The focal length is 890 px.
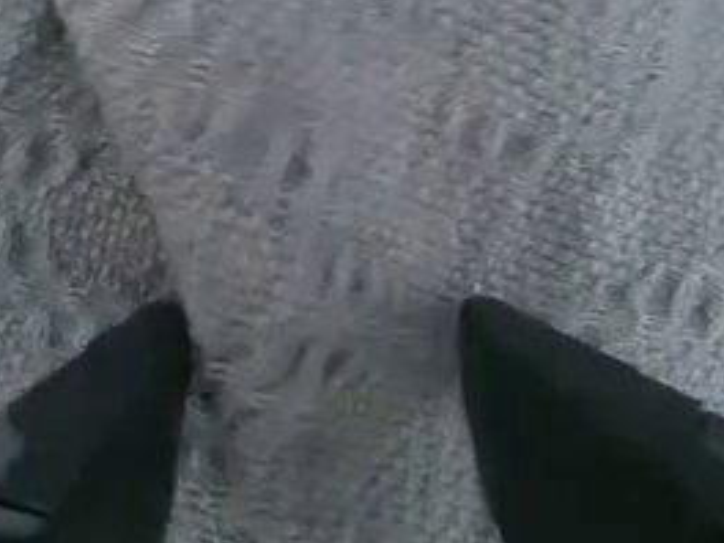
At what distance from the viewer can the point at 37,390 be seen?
73 mm

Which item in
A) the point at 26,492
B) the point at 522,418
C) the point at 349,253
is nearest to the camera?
the point at 26,492

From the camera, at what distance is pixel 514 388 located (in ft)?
0.278

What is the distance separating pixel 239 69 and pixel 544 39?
0.133ft

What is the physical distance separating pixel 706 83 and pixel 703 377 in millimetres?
41

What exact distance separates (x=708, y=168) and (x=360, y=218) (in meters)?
0.050

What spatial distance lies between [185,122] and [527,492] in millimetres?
57

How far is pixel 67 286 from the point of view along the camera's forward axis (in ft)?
0.349

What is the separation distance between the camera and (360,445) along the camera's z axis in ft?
0.390

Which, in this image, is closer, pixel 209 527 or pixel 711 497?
pixel 711 497

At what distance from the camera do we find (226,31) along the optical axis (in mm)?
105

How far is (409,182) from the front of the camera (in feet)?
0.377

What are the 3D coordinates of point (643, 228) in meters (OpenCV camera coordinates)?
(0.038, -0.006, 0.126)

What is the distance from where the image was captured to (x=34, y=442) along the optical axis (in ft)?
0.218

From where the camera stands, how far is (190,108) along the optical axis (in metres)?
0.105

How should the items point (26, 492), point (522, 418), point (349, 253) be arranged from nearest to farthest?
1. point (26, 492)
2. point (522, 418)
3. point (349, 253)

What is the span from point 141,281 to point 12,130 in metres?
0.024

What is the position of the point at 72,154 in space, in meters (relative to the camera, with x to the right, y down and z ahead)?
(-0.035, -0.014, 0.104)

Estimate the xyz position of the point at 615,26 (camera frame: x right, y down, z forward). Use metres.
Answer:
(0.033, -0.033, 0.120)

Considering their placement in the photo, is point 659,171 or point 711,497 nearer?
point 711,497

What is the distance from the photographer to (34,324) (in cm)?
10.6

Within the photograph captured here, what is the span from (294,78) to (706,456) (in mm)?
63

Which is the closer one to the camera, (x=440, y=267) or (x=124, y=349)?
(x=124, y=349)
